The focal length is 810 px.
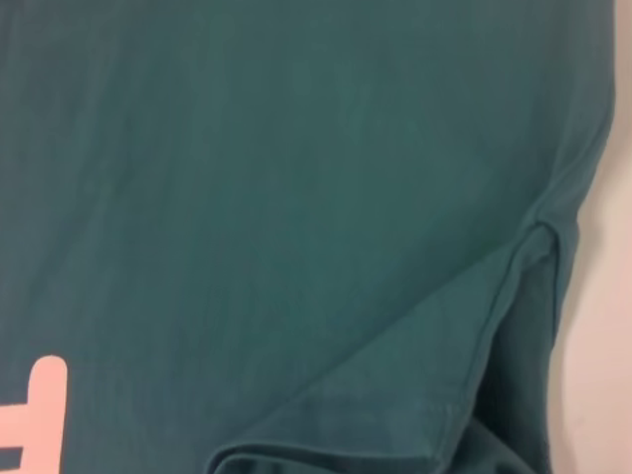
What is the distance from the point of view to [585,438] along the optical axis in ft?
0.769

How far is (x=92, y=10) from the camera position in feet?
1.038

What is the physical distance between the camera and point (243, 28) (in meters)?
0.303

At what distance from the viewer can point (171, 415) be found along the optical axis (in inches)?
9.99

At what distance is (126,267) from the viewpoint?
274 mm

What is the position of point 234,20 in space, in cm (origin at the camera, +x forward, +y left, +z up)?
(30.5, 3.1, 8.2)

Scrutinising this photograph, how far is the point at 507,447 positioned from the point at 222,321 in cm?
9.5

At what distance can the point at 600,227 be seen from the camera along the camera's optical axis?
25.6 centimetres

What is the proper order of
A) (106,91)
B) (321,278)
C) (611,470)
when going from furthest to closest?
1. (106,91)
2. (321,278)
3. (611,470)

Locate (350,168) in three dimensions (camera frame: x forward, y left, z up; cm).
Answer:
(27.4, -1.2, 2.3)

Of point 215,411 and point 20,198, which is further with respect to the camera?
point 20,198

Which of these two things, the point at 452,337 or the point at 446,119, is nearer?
the point at 452,337

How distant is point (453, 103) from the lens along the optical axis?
0.278 metres

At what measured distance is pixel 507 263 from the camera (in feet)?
0.817

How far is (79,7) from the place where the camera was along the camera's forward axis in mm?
318

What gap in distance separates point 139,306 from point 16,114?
0.093 meters

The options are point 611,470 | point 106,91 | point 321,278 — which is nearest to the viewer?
point 611,470

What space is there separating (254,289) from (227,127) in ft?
0.203

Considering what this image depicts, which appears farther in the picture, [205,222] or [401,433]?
[205,222]

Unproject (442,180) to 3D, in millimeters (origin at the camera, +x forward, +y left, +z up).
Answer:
(268, -42, 19)

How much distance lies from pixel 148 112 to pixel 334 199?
0.257ft

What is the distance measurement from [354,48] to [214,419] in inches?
5.46

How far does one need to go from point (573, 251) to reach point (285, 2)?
0.142m
